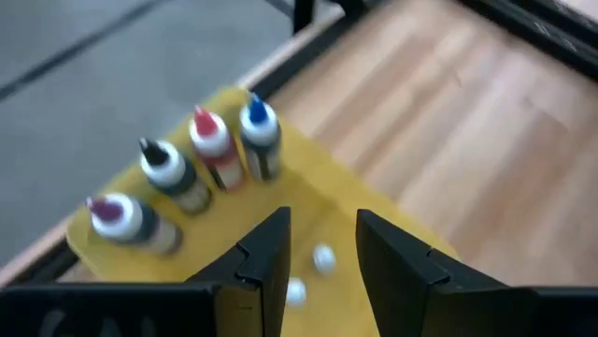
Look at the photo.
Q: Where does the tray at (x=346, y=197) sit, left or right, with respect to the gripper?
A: right
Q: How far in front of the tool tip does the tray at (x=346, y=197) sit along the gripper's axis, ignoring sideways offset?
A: 18.7 cm
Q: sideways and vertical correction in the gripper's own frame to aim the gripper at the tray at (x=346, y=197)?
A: right by 3.5 cm and down by 7.6 cm
